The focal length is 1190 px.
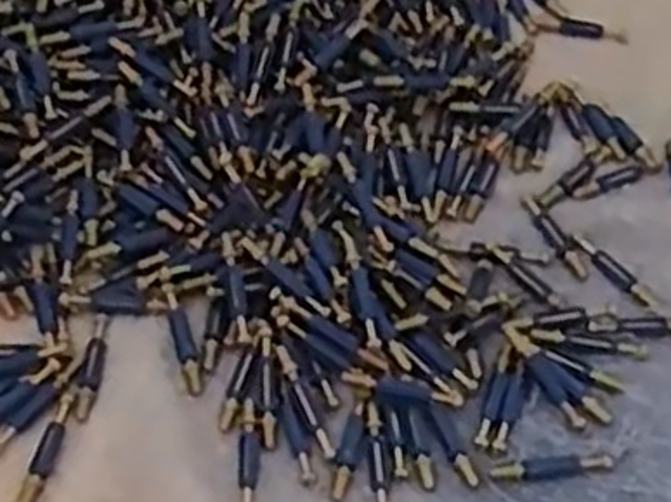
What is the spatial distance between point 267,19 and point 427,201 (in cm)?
9.9

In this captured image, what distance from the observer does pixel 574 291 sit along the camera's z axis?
0.424 metres

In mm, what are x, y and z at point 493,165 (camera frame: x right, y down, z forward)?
(60, -33, 456)

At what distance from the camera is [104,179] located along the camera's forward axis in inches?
17.11

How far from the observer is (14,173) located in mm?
431

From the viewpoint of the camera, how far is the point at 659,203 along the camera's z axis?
1.469 feet

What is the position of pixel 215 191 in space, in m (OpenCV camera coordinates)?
(-0.044, -0.022, 0.434)

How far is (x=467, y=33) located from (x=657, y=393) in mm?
171

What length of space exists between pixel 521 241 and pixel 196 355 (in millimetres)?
126

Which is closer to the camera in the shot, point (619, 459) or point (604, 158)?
point (619, 459)

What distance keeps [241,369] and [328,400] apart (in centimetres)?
3.1

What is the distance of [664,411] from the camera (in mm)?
400

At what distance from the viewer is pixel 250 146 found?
439 millimetres

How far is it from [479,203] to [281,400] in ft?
0.368

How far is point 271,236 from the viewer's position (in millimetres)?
424

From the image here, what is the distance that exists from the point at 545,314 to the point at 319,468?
0.319 feet

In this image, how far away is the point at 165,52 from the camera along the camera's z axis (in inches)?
18.22

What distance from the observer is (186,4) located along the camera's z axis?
472mm

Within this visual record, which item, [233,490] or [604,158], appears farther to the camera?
[604,158]

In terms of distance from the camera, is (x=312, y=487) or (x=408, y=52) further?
(x=408, y=52)

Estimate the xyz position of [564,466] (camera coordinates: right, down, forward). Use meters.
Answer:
(0.074, 0.070, 0.386)
